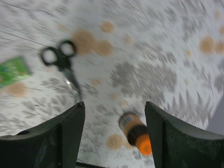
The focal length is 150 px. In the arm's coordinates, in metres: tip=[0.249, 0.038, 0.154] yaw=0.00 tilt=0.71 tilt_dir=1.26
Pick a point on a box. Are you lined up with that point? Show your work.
Box: pixel (5, 73)
Going straight down, the gripper lands at: (95, 79)
Offset right in the image: about -0.146 m
Offset up in the image: about 0.020 m
Image right, in the arm's axes = (cos(yaw), sin(yaw)) = (cos(0.00), sin(0.00)) = (1.000, 0.000)
Image up, in the arm's axes = (-sin(yaw), cos(yaw)) = (0.000, 1.000)
Move = offset right * image right + offset up * image up = -0.146 * (1.000, 0.000) + 0.020 * (0.000, 1.000) = (-0.146, 0.020) m
Goal = tip + move = (0.249, 0.038) + (-0.146, 0.020) = (0.103, 0.058) m
Length of the move = sqrt((-0.146)^2 + 0.020^2) = 0.147 m
Lined up (within 0.02 m)? 0.147 >= 0.02, so no
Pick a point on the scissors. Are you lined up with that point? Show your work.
Scissors: pixel (64, 64)
Going straight down, the gripper lands at: (95, 79)
Offset right in the image: about -0.056 m
Offset up in the image: about 0.031 m
Image right, in the arm's axes = (cos(yaw), sin(yaw)) = (cos(0.00), sin(0.00)) = (1.000, 0.000)
Image up, in the arm's axes = (-sin(yaw), cos(yaw)) = (0.000, 1.000)
Move = offset right * image right + offset up * image up = -0.056 * (1.000, 0.000) + 0.031 * (0.000, 1.000) = (-0.056, 0.031) m
Goal = tip + move = (0.249, 0.038) + (-0.056, 0.031) = (0.193, 0.069) m
Length of the move = sqrt((-0.056)^2 + 0.031^2) = 0.064 m
Lined up (within 0.02 m)? 0.064 >= 0.02, so no
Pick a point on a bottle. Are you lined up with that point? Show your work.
Bottle: pixel (134, 131)
Going straight down, the gripper lands at: (95, 79)
Offset right in the image: about 0.056 m
Offset up in the image: about -0.083 m
Image right, in the arm's axes = (cos(yaw), sin(yaw)) = (cos(0.00), sin(0.00)) = (1.000, 0.000)
Image up, in the arm's axes = (-sin(yaw), cos(yaw)) = (0.000, 1.000)
Move = offset right * image right + offset up * image up = 0.056 * (1.000, 0.000) + (-0.083) * (0.000, 1.000) = (0.056, -0.083) m
Goal = tip + move = (0.249, 0.038) + (0.056, -0.083) = (0.305, -0.045) m
Length of the move = sqrt(0.056^2 + (-0.083)^2) = 0.100 m
Lined up (within 0.02 m)? 0.100 >= 0.02, so no
